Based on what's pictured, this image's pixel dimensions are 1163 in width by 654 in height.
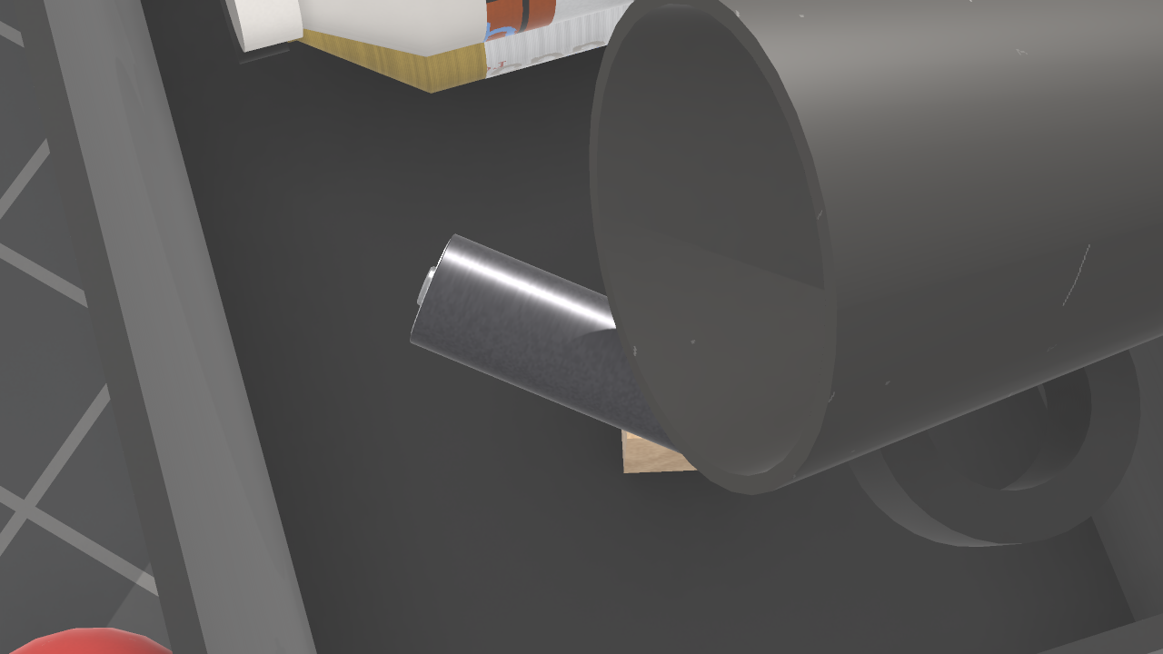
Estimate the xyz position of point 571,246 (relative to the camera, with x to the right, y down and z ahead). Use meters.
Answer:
(-0.002, -0.021, 0.515)

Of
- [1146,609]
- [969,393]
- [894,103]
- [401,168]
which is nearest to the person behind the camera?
[894,103]

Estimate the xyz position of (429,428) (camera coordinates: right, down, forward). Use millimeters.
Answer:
(-38, 25, 498)

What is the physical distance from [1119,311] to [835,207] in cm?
6.1

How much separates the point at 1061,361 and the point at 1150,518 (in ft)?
0.533

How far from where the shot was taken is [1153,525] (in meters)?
0.452

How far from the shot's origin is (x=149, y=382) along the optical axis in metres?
0.285

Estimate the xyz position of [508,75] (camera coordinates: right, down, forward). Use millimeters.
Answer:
(-20, -67, 533)

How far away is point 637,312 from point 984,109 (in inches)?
3.01

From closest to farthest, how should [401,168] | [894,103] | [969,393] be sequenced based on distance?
[894,103]
[969,393]
[401,168]

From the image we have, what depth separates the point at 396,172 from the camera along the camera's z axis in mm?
523

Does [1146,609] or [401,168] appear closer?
[1146,609]

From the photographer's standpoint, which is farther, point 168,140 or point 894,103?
point 168,140

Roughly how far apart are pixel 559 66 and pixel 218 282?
0.108 metres

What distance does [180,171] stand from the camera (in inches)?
19.55

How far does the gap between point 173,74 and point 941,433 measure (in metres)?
0.223

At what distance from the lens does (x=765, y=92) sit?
333mm

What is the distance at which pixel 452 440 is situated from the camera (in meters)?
0.497

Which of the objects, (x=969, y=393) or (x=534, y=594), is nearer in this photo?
(x=969, y=393)

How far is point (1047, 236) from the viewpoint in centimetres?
28.5

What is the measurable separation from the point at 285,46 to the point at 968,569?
213 millimetres

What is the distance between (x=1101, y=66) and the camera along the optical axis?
29.6cm

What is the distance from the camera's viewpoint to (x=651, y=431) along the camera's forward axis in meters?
0.349
